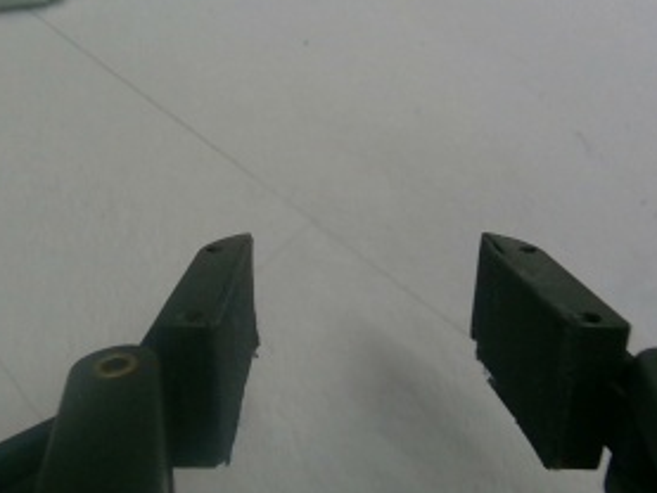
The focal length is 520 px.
estimated depth of the surface at (499, 167): 174 millimetres
the surface at (591, 238) depth from viewpoint: 158 millimetres
distance camera to the surface at (406, 392): 135 millimetres
true distance the surface at (636, 22) to the surface at (354, 1): 117 millimetres
point-to-point distance the surface at (499, 167)–the surface at (337, 29): 94 millimetres
camera-to-surface at (148, 81) distance: 203 millimetres
depth reading for the surface at (354, 1): 227 millimetres
camera depth of the surface at (337, 29): 216 millimetres
